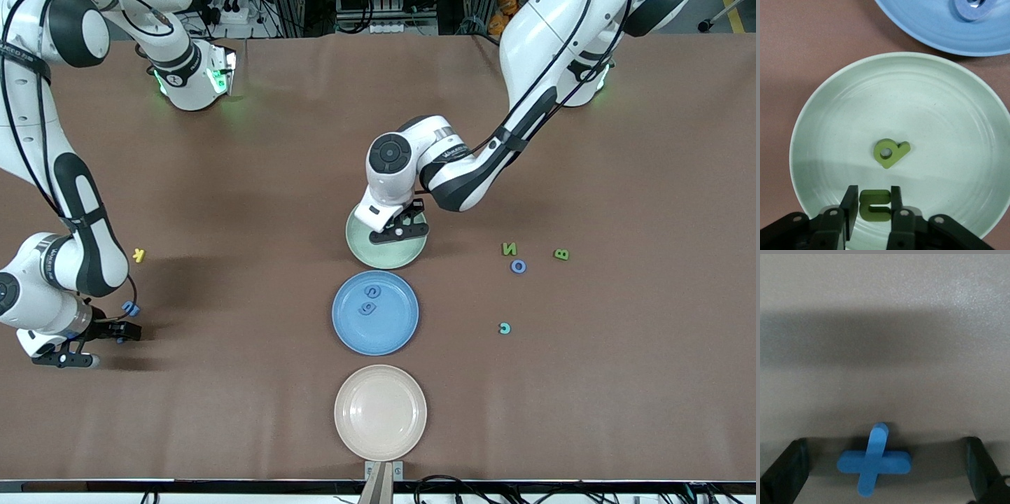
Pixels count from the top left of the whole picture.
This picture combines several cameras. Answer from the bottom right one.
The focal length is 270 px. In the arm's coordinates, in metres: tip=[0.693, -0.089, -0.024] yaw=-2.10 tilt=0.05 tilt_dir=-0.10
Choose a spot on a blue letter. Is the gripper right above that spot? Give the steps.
Blue letter: at (873, 461)
Spot straight below the gripper: (887, 443)
Gap right in the picture ≈ -0.005 m
Gap up in the picture ≈ 0.003 m
Picture right, in the arm's axes = (cos(yaw), sin(yaw)) = (cos(-2.10), sin(-2.10)) = (-0.505, -0.863)
Picture up, in the arm's axes = (-sin(yaw), cos(yaw)) = (0.863, -0.505)
Move = gap right * picture right + gap up * picture up = -0.005 * (-0.505, -0.863) + 0.003 * (0.863, -0.505) = (0.005, 0.003) m
Target = tip + move = (0.693, -0.089) + (0.005, 0.003) = (0.698, -0.086) m
Distance to move = sqrt(0.005^2 + 0.003^2) = 0.006 m
Lined up (within 0.02 m)? 0.006 < 0.02, so yes
